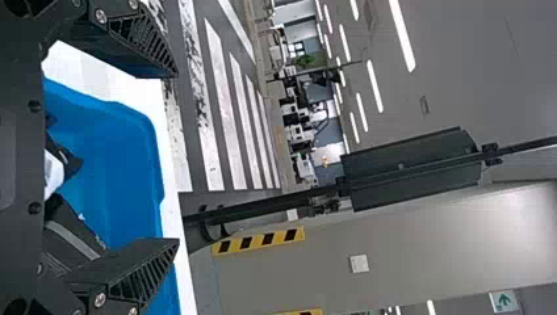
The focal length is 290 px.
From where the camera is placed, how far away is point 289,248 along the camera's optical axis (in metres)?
2.30

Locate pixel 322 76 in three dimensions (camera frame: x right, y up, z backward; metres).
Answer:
(0.967, 1.945, -6.970)

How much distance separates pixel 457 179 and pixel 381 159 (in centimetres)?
42.5

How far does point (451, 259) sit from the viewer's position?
2.10 metres

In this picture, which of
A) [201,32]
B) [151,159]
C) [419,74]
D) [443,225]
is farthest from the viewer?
[419,74]

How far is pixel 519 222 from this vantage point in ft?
6.72

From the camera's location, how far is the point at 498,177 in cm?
274.2

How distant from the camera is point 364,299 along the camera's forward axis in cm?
216.6

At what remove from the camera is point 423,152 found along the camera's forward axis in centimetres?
157.7

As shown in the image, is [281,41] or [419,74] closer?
[419,74]

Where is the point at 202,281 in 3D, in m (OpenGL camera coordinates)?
(-0.600, -0.943, -2.131)

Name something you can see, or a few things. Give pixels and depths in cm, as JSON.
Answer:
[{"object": "pouch", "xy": [68, 230], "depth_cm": 27.0}]

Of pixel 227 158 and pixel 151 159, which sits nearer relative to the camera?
pixel 151 159

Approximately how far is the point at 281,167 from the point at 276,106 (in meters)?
1.56

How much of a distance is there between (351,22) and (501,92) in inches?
180.51

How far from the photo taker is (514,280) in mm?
2018

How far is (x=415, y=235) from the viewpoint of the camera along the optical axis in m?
2.16

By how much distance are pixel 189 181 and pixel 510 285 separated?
249.7cm
